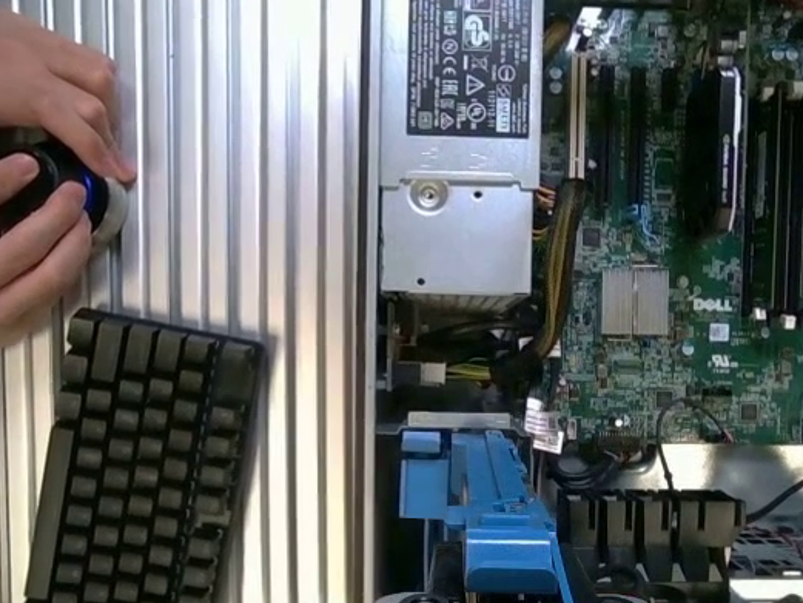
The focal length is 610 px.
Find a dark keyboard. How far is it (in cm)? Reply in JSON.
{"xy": [156, 400], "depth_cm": 39.0}
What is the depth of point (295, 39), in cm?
41.2
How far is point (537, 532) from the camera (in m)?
0.13
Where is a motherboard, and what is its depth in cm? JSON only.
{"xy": [762, 278], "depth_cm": 38.7}
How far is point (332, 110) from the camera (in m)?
0.42
